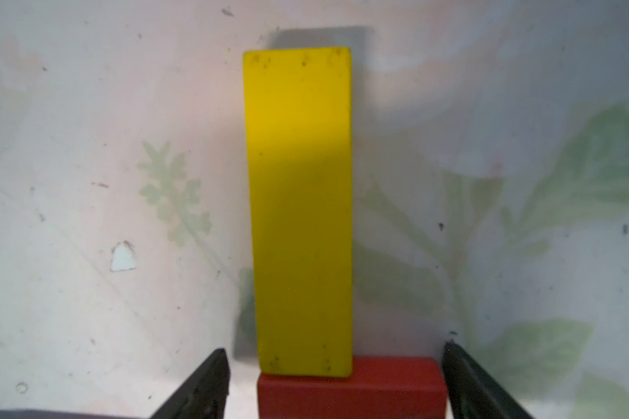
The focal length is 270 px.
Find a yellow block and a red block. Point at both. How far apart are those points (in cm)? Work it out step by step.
Yellow block: pixel (297, 84), depth ≈ 7.3 cm
Red block: pixel (390, 398), depth ≈ 8.3 cm
Offset in the image plane ≈ 9.1 cm
Depth offset = 8.3 - 7.3 = 1.0 cm
Total distance = √(offset in the image plane² + depth offset²) = √(9.1² + 1.0²) = 9.2 cm
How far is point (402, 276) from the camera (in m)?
0.093
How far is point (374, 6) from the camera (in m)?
0.082
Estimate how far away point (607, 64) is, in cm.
7.9
